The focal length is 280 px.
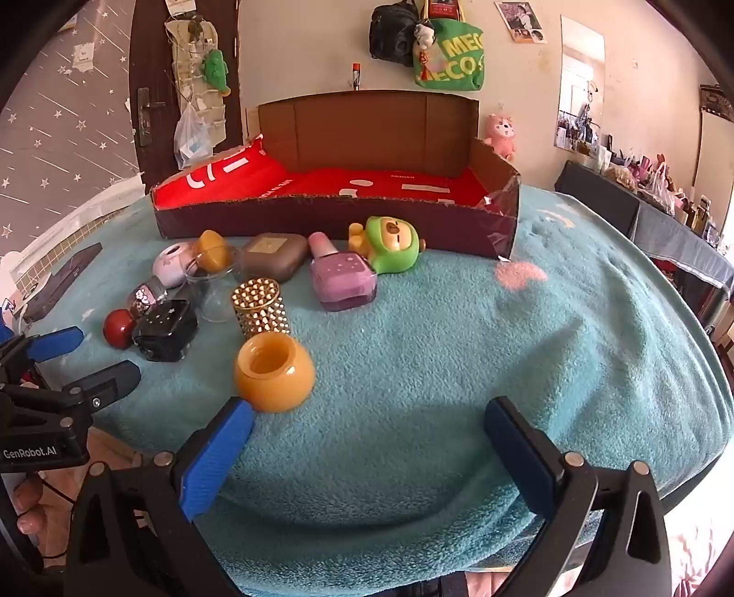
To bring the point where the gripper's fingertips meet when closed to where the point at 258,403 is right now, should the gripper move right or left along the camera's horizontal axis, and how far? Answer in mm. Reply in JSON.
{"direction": "left", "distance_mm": 47}

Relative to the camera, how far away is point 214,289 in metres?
0.156

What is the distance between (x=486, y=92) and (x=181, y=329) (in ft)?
5.170

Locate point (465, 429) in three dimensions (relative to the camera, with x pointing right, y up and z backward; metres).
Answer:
(0.040, -0.045, -0.104)

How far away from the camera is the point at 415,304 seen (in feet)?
0.546

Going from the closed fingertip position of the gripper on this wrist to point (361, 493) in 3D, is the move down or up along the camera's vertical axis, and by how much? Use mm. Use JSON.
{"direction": "down", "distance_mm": 27}

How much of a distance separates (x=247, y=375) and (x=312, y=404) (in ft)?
0.099

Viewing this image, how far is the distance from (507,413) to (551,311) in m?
0.105

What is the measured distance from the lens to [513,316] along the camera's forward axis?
0.156m

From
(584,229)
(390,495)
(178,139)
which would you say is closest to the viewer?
(390,495)

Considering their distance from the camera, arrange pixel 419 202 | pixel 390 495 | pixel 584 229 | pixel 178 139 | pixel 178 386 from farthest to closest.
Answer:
pixel 178 139
pixel 584 229
pixel 419 202
pixel 178 386
pixel 390 495

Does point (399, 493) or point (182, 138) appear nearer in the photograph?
point (399, 493)

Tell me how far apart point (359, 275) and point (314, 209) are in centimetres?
8.3

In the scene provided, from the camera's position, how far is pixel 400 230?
178 mm

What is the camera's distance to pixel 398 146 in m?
0.379

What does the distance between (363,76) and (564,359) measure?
1.524 m

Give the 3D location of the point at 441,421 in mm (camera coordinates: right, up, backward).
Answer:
(31, -42, -108)

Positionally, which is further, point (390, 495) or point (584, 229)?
point (584, 229)

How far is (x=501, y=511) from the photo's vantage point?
7.5 cm

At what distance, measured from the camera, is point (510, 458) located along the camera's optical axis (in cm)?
8.0

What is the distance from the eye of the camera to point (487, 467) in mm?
89

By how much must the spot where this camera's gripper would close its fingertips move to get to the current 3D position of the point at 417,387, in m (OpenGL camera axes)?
(0.021, 0.006, 0.007)

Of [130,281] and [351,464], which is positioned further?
[130,281]

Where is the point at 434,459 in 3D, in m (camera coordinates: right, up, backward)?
(0.026, -0.053, -0.096)

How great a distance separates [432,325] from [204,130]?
4.288ft

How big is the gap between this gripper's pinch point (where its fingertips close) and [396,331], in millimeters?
39

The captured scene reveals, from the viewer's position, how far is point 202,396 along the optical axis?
0.115 m
